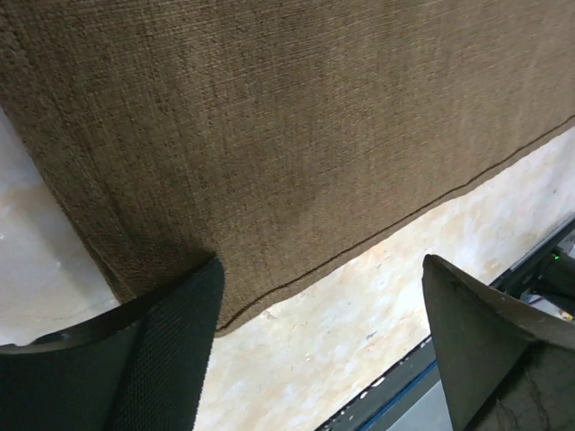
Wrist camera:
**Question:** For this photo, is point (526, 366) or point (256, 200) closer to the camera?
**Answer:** point (526, 366)

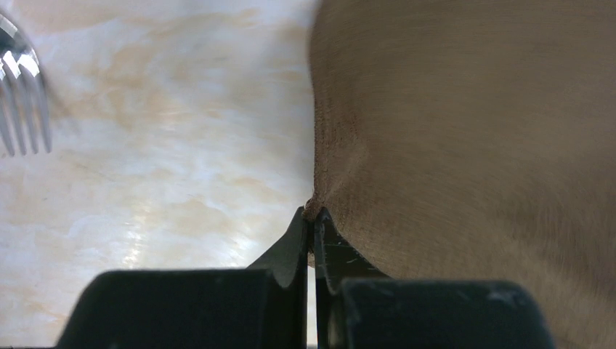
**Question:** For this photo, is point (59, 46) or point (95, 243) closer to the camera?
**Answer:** point (59, 46)

